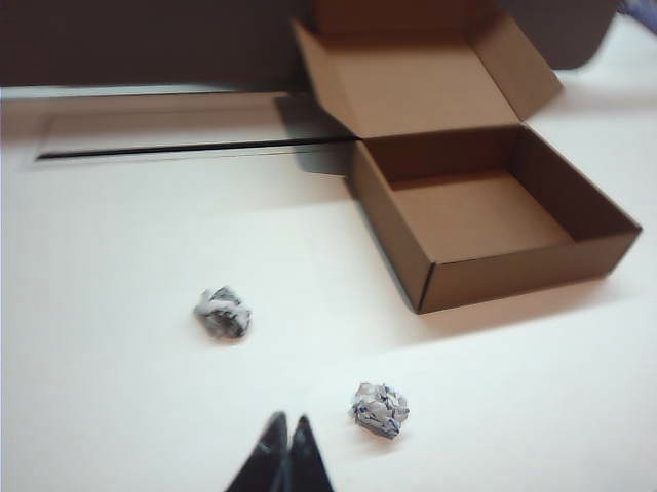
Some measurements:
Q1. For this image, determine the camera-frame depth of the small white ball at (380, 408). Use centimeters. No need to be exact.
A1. Somewhere near 31 cm.

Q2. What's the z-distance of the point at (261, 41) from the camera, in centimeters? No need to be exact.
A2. Its depth is about 60 cm.

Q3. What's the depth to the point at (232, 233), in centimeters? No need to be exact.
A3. The depth is 45 cm.

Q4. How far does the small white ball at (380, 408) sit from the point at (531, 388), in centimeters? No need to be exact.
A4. Roughly 13 cm.

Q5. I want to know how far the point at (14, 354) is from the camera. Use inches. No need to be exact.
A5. 14 in from the camera.

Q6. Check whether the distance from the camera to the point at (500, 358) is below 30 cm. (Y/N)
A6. N

